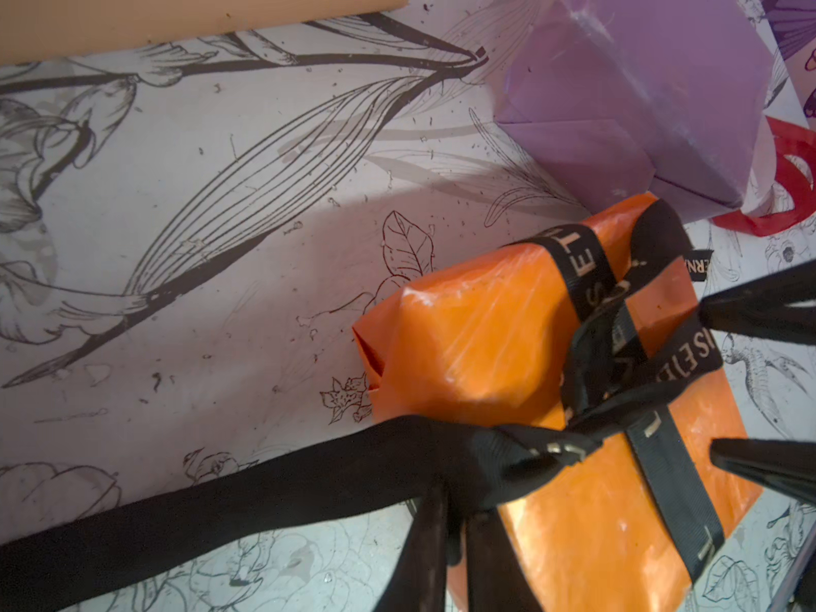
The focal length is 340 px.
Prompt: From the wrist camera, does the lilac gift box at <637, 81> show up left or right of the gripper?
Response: Confirmed: right.

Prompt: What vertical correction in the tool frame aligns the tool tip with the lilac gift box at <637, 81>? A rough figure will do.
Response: It's 4 inches up in the gripper's frame.

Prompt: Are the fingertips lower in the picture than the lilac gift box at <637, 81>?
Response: Yes.

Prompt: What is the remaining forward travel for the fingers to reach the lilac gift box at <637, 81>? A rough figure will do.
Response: I'd say 5 inches.

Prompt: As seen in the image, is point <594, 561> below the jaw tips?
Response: Yes.

